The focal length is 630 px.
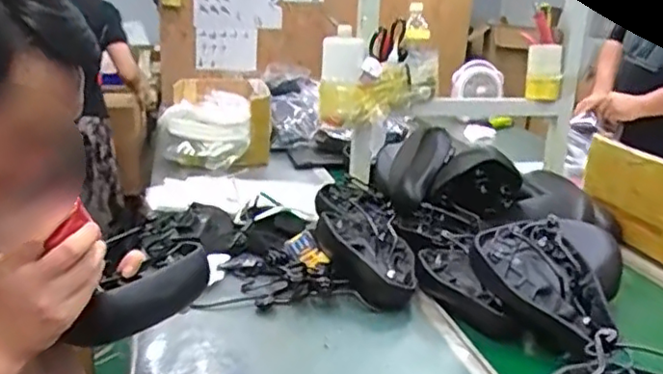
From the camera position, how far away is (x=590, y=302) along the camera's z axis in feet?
3.433

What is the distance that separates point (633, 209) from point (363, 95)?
699 mm

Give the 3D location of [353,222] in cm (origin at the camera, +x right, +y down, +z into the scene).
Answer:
(4.6, 7.5, 134.6)

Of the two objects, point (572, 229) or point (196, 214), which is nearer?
point (572, 229)

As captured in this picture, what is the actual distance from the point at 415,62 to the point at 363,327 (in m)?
0.733

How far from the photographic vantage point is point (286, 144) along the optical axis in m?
2.240

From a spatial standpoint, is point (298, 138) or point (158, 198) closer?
point (158, 198)

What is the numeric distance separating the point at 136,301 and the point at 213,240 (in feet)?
1.962

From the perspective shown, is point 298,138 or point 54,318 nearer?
point 54,318

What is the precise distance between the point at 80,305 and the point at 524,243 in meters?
0.745

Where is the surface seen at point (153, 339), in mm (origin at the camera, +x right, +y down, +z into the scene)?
(-287, 247, 1026)

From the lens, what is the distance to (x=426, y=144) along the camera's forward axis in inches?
60.95

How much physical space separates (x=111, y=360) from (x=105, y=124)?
0.934 m

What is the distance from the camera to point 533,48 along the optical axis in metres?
1.617

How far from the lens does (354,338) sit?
1.051 meters

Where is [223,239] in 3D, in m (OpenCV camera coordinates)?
(-0.225, 0.109, 1.315)

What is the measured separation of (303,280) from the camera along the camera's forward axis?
1177mm

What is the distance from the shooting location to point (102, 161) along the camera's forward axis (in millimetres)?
2602

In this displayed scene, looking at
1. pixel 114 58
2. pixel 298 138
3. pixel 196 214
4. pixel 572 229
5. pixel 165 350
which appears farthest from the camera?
pixel 114 58

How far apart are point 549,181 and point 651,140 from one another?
0.648 m

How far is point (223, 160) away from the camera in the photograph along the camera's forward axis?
2.078 metres

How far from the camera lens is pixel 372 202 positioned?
1415mm

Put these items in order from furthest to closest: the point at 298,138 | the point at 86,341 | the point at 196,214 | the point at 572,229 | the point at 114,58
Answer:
the point at 114,58, the point at 298,138, the point at 196,214, the point at 572,229, the point at 86,341
